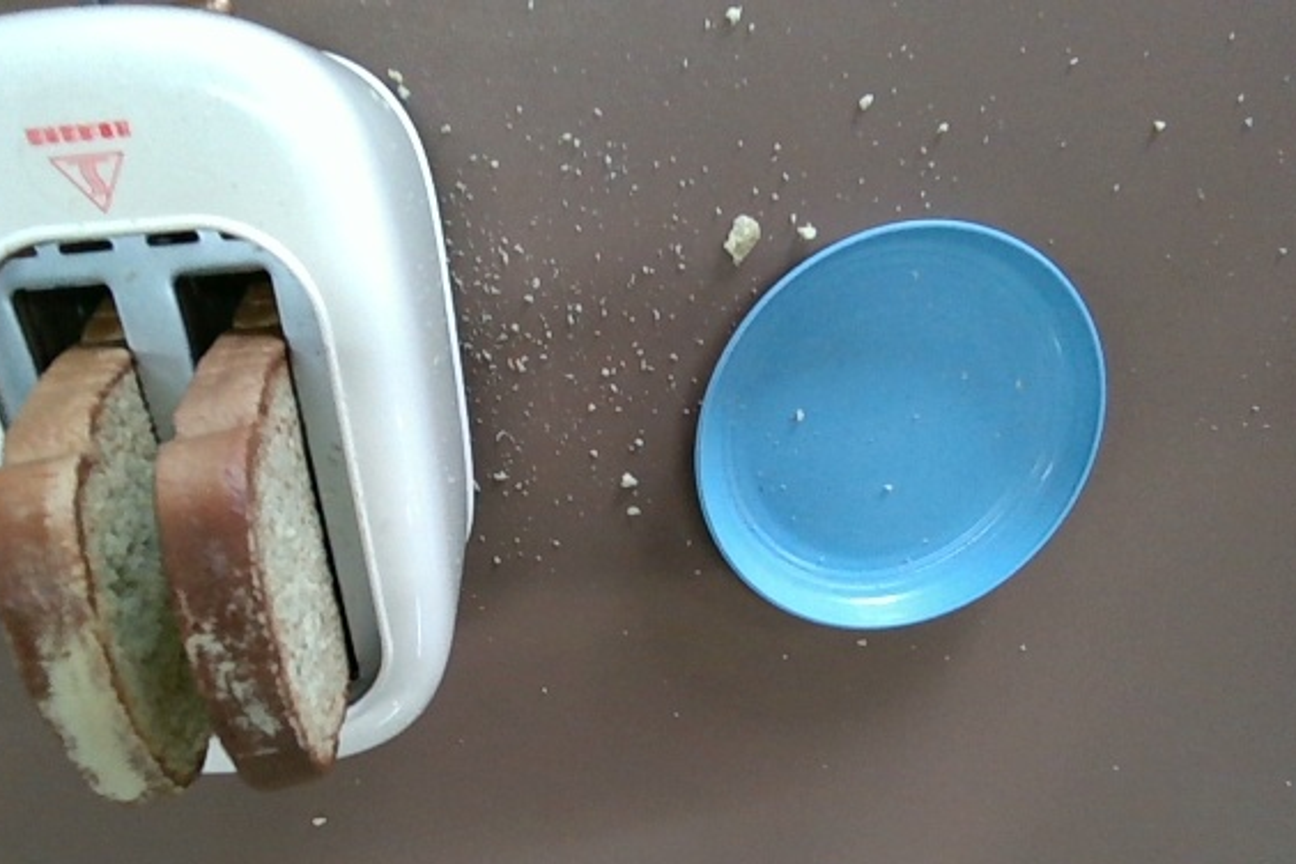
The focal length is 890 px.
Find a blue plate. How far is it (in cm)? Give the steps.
Location: (901, 419)
Edges: (745, 579), (1055, 269)
Apparent span = √((1055 - 745)² + (579 - 269)²) = 438 px
Actual span ≈ 19.6 cm
Depth = focal length · actual span / apparent span = 890 · 19.6 / 438 = 39.8 cm
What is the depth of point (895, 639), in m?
0.494
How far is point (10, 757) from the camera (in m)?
0.462
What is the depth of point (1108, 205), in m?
0.406
